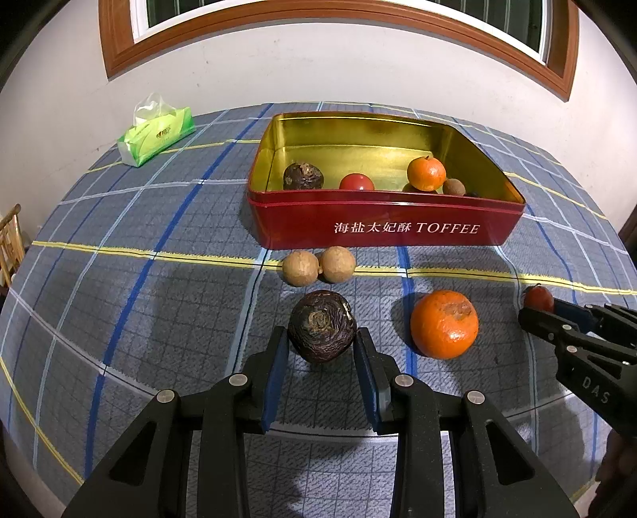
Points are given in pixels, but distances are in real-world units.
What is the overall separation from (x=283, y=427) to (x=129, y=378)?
0.111 m

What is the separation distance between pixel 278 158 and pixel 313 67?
1.377 ft

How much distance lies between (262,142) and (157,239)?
133mm

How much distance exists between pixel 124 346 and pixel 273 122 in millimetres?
266

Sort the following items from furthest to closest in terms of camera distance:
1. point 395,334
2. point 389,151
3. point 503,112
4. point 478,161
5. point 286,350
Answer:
point 503,112
point 389,151
point 478,161
point 395,334
point 286,350

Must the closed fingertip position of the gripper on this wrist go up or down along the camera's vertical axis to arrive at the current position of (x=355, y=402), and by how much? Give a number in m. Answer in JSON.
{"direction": "down", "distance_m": 0.037}

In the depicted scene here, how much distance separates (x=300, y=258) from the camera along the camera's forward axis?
0.150 m

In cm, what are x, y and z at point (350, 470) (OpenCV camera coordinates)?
(1.6, 10.4, 9.5)

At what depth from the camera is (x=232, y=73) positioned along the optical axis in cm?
46.3

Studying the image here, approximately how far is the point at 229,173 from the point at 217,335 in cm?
19.4

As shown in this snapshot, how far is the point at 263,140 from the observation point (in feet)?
0.652

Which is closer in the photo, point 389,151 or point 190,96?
point 389,151

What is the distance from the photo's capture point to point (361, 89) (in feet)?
1.659

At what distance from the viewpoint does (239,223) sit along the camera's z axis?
0.665 ft

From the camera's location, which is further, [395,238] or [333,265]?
[395,238]

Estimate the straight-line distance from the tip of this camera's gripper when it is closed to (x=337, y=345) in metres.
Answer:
0.021

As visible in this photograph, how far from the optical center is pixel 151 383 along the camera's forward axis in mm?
118

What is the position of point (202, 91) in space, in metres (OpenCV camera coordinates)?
(-0.329, -0.494, 0.490)

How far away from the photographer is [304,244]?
18.1 centimetres

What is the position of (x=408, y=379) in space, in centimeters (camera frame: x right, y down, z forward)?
(3.1, 3.9, 7.6)

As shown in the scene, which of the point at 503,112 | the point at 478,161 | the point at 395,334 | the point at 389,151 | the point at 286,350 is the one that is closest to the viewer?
the point at 286,350

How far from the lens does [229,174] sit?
255 mm

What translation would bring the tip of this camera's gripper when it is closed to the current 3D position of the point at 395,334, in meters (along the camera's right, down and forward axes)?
(0.046, 0.005, 0.011)

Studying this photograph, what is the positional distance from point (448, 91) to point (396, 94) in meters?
0.156

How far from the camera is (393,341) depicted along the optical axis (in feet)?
0.457

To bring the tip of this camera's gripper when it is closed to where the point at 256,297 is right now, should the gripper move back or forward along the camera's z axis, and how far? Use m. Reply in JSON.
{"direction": "forward", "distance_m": 0.028}

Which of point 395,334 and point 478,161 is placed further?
point 478,161
